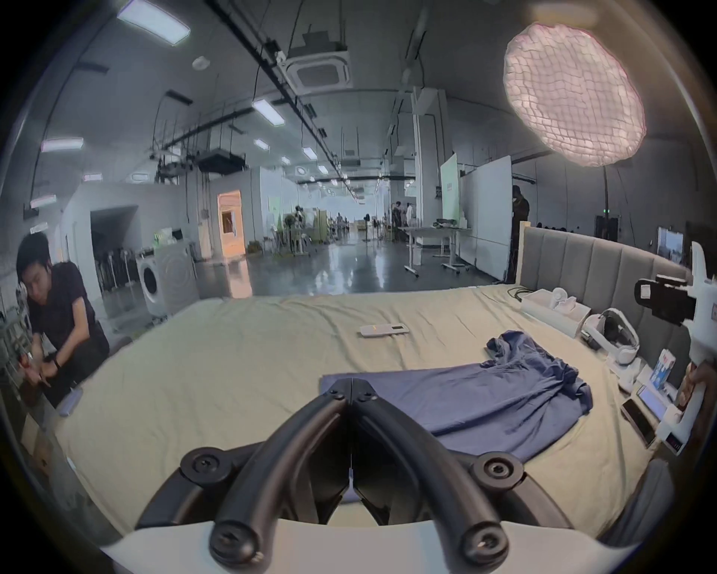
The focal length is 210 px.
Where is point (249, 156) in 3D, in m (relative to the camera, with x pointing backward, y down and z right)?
(-5.833, -4.597, -3.808)

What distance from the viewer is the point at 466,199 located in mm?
3563

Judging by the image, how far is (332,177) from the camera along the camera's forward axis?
6664 mm

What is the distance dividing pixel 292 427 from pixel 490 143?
8.207 metres

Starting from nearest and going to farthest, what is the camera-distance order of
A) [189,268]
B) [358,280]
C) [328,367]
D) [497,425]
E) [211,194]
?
[497,425] → [328,367] → [189,268] → [358,280] → [211,194]

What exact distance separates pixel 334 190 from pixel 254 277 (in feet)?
14.411

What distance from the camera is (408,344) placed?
0.607m

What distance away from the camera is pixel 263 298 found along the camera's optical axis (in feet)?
3.461

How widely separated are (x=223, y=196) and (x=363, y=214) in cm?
504.7

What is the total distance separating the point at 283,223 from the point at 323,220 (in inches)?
52.07

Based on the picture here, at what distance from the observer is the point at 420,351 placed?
0.569 m

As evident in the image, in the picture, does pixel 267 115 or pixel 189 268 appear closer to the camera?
pixel 189 268

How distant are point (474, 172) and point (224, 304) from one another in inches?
162.05

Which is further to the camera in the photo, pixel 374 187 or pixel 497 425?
pixel 374 187

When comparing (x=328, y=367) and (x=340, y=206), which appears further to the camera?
(x=340, y=206)

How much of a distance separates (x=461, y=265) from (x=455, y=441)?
12.687 ft

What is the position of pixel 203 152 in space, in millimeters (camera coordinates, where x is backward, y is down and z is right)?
(-4424, -4128, -4722)

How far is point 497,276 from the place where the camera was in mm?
2719

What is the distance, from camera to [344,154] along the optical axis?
668.7 cm

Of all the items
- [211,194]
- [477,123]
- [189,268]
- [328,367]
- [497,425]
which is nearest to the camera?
[497,425]

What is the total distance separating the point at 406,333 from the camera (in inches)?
26.29

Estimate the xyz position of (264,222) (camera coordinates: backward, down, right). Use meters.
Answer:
(-6.266, -2.139, -3.056)

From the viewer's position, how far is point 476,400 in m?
0.368
